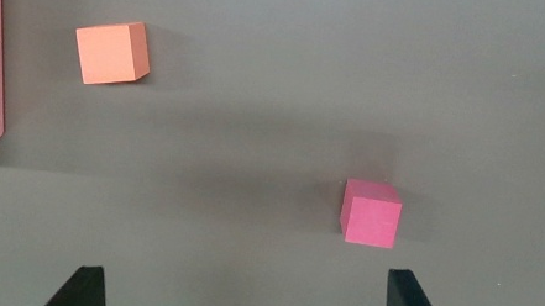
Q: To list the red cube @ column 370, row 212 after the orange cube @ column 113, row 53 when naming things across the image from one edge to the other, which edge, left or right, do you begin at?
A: left
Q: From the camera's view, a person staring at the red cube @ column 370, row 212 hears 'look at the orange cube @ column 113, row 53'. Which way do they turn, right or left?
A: left
